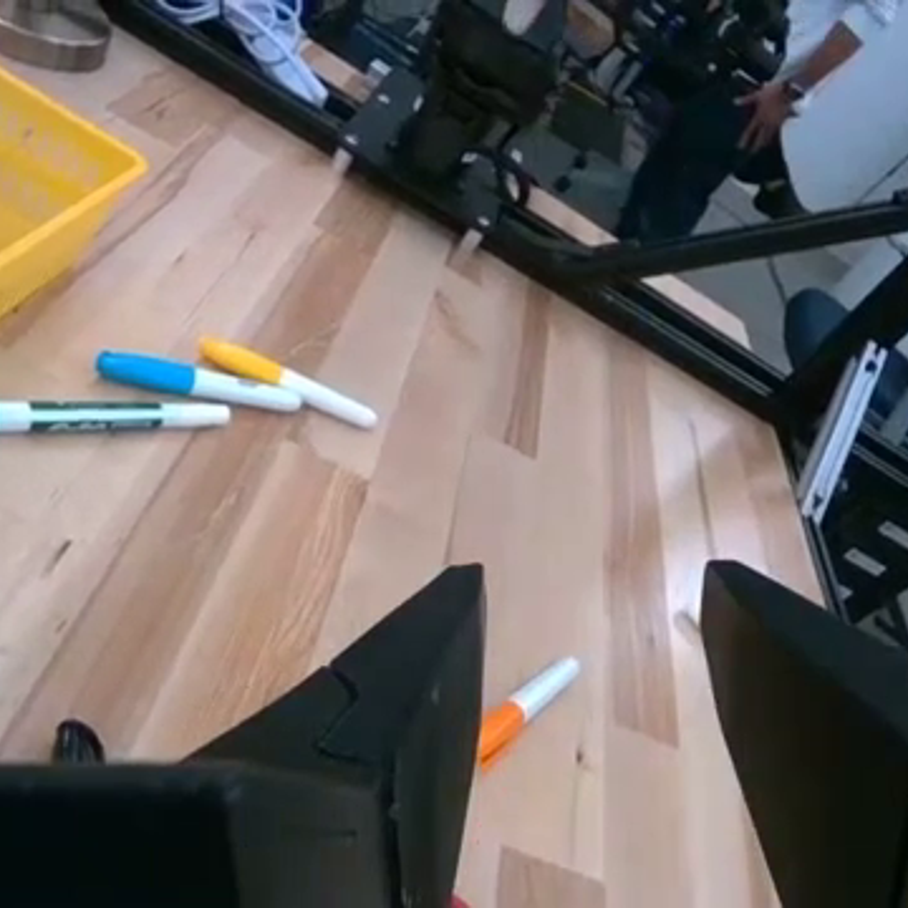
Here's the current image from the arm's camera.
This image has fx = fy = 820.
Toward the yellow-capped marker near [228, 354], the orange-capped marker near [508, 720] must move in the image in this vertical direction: up.
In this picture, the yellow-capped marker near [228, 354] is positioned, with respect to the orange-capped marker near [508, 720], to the left.
